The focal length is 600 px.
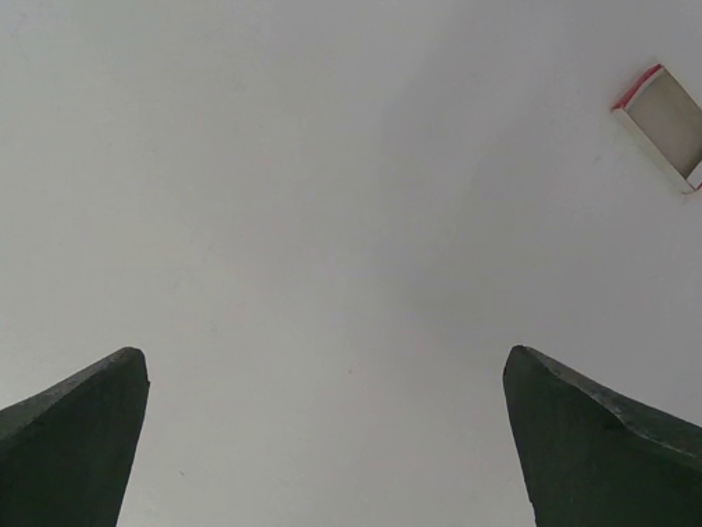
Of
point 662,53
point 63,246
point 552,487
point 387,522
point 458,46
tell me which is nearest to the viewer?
point 552,487

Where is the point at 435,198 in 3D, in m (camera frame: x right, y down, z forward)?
(0.044, -0.034, 0.319)

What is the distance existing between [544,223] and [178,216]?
195 millimetres

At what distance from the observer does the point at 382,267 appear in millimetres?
309

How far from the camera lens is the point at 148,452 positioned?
0.905 ft

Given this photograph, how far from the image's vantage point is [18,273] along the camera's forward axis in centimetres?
26.8

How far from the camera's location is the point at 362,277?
30.6 cm

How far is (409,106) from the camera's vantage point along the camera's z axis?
31.8cm

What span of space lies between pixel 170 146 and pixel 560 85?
21.5cm

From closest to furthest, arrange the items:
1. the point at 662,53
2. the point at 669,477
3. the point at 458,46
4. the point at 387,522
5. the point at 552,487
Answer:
the point at 669,477
the point at 552,487
the point at 387,522
the point at 458,46
the point at 662,53

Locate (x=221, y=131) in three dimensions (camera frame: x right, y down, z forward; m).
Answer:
(-0.064, -0.065, 0.294)

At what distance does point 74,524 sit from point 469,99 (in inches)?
11.22

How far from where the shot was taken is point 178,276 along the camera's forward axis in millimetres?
285

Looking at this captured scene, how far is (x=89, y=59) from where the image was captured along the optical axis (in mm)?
282

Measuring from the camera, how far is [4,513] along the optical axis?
0.262 feet

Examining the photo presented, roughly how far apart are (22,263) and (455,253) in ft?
0.695

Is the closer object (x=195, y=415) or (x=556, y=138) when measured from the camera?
(x=195, y=415)

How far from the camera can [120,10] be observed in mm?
286

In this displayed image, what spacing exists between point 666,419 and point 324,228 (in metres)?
0.221

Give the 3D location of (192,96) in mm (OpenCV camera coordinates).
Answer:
(-77, -81, 292)

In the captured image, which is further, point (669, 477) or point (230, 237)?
point (230, 237)

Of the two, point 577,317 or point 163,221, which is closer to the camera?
point 163,221

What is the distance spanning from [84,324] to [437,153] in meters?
0.196
